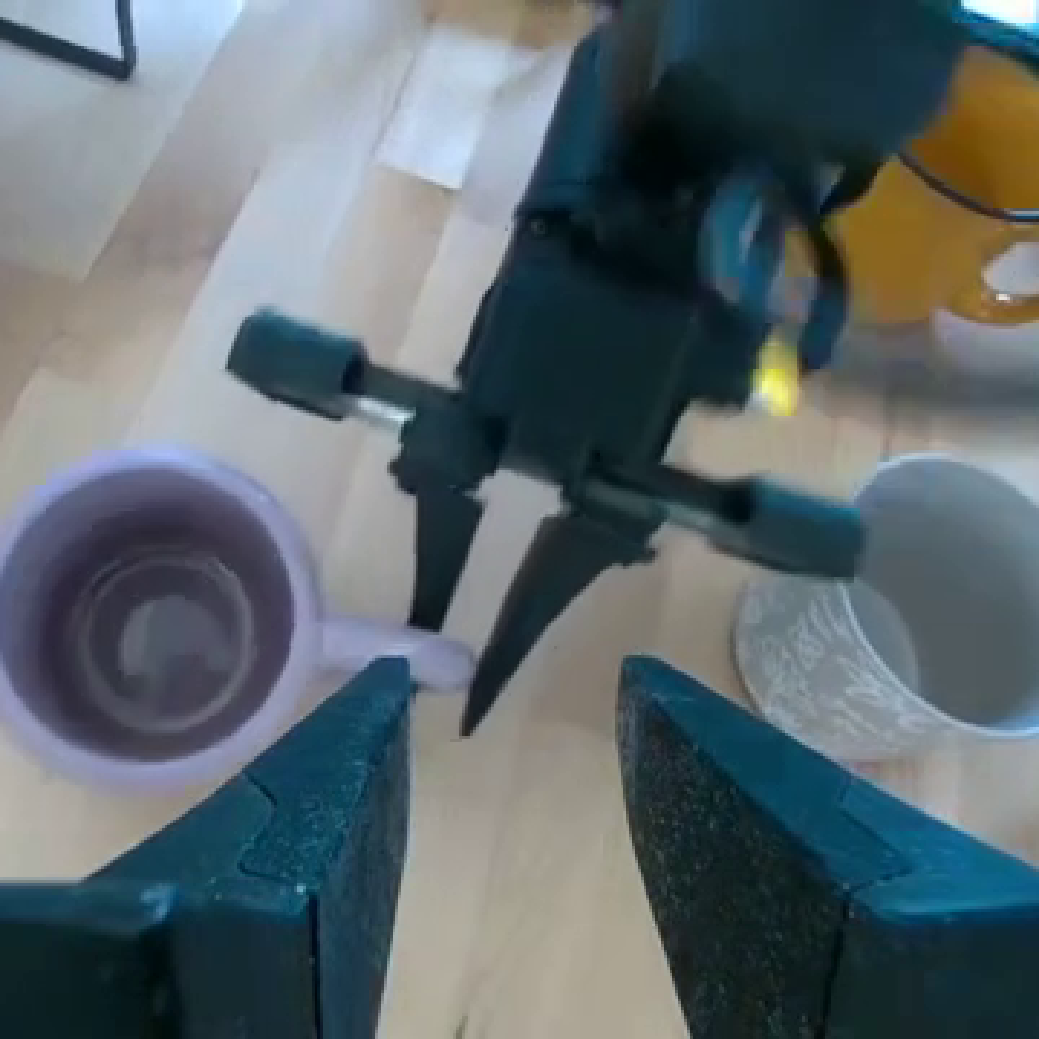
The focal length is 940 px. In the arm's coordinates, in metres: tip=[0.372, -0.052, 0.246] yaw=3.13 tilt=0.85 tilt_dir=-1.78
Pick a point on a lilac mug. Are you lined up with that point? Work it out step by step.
Lilac mug: at (157, 639)
Going straight down, the gripper lands at: (308, 906)
Error right in the picture ≈ -0.060 m
Error up in the picture ≈ 0.080 m
Picture right, in the arm's axes = (cos(yaw), sin(yaw)) = (cos(3.13), sin(3.13)) = (-1.000, 0.012)
Picture up, in the arm's axes = (-sin(yaw), cos(yaw)) = (-0.012, -1.000)
Move = error right · picture right + error up · picture up = -0.060 · (-1.000, 0.012) + 0.080 · (-0.012, -1.000) = (0.059, -0.081) m
Target = tip + move = (0.372, -0.052) + (0.059, -0.081) = (0.431, -0.133) m
Distance to move = √(0.059² + (-0.081)²) = 0.100 m
Lined up (within 0.02 m)? 0.100 ≥ 0.02, so no
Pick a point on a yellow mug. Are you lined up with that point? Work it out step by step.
Yellow mug: at (930, 232)
Going straight down, the gripper lands at: (308, 906)
Error right in the picture ≈ 0.260 m
Error up in the picture ≈ 0.281 m
Picture right, in the arm's axes = (cos(yaw), sin(yaw)) = (cos(3.13), sin(3.13)) = (-1.000, 0.012)
Picture up, in the arm's axes = (-sin(yaw), cos(yaw)) = (-0.012, -1.000)
Move = error right · picture right + error up · picture up = 0.260 · (-1.000, 0.012) + 0.281 · (-0.012, -1.000) = (-0.263, -0.278) m
Target = tip + move = (0.372, -0.052) + (-0.263, -0.278) = (0.109, -0.330) m
Distance to move = √((-0.263)² + (-0.278)²) = 0.383 m
Lined up (within 0.02 m)? 0.383 ≥ 0.02, so no
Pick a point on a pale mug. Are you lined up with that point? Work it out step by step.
Pale mug: at (924, 621)
Going straight down, the gripper lands at: (308, 906)
Error right in the picture ≈ 0.250 m
Error up in the picture ≈ 0.112 m
Picture right, in the arm's axes = (cos(yaw), sin(yaw)) = (cos(3.13), sin(3.13)) = (-1.000, 0.012)
Picture up, in the arm's axes = (-sin(yaw), cos(yaw)) = (-0.012, -1.000)
Move = error right · picture right + error up · picture up = 0.250 · (-1.000, 0.012) + 0.112 · (-0.012, -1.000) = (-0.251, -0.109) m
Target = tip + move = (0.372, -0.052) + (-0.251, -0.109) = (0.121, -0.161) m
Distance to move = √((-0.251)² + (-0.109)²) = 0.274 m
Lined up (within 0.02 m)? 0.274 ≥ 0.02, so no
